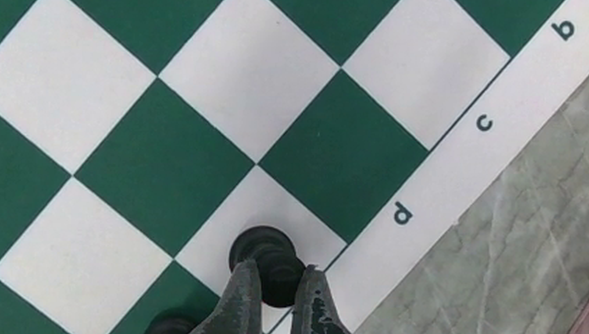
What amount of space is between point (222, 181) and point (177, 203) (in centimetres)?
1.5

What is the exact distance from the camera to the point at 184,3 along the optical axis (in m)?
0.172

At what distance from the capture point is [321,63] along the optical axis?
0.578 feet

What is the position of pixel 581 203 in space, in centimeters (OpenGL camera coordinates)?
(9.1, -1.2, -18.7)

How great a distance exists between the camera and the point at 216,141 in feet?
0.575

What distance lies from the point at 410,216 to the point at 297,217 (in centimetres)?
3.4

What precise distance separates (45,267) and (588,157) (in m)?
0.169

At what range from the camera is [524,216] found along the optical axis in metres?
0.186

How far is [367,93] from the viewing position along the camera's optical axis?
17.8cm

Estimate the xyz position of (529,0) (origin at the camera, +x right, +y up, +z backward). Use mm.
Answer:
(70, 49, -180)

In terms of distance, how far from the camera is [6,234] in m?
0.172

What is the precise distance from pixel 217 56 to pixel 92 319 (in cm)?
8.5

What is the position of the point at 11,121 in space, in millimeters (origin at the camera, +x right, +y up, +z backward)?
(-79, 12, -170)

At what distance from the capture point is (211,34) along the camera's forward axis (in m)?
0.173

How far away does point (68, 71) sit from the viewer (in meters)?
0.170

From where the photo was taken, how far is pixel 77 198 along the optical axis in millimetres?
173

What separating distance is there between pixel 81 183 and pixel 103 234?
1.6cm

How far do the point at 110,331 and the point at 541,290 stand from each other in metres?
0.135
